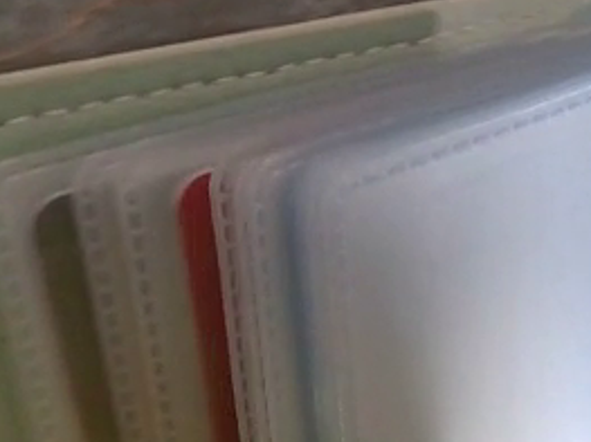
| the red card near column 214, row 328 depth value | 8.3 centimeters |
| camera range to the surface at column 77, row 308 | 8.2 centimeters |
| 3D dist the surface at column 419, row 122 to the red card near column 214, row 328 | 2.7 centimeters |
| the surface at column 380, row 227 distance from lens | 8.0 centimeters |
